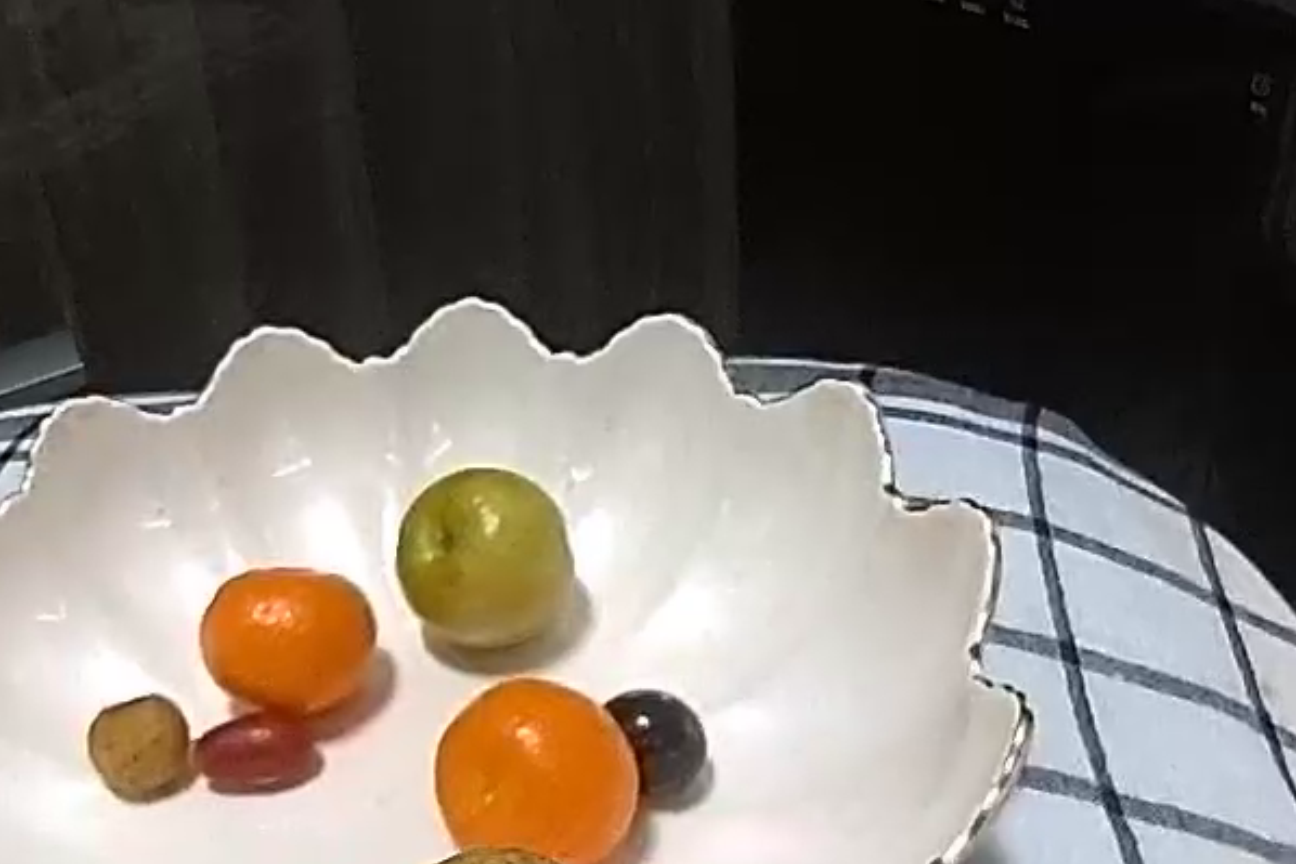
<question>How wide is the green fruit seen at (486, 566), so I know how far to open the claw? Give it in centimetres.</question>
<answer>5 centimetres.</answer>
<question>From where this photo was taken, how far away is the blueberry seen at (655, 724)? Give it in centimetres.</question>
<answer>31 centimetres.</answer>
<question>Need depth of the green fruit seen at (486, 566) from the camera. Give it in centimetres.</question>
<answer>34 centimetres.</answer>
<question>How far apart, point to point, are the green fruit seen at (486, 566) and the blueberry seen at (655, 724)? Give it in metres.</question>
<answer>0.06 metres.</answer>
